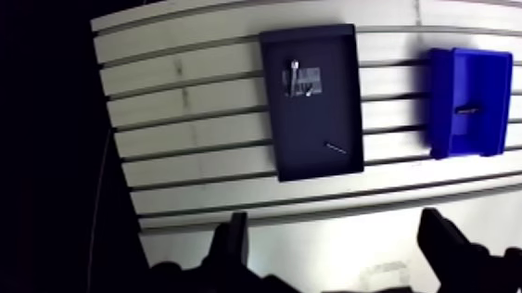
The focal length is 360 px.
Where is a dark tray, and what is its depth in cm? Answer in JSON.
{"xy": [312, 111], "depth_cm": 49.1}
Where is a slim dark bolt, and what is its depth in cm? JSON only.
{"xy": [336, 148], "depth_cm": 50.9}
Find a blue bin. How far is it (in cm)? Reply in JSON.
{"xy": [441, 92], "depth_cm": 44.6}
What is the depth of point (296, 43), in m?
0.452
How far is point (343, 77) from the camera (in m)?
0.471
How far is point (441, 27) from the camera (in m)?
0.451
